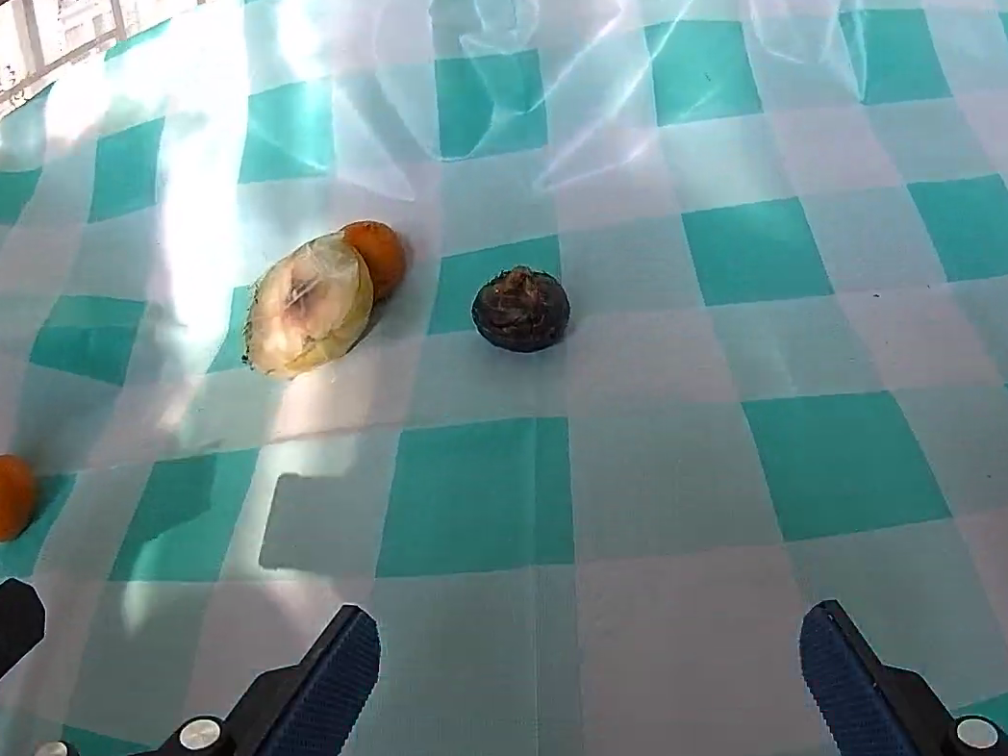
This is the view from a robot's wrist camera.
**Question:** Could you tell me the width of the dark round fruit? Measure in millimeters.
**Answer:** 34

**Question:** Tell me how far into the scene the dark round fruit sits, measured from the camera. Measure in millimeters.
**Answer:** 207

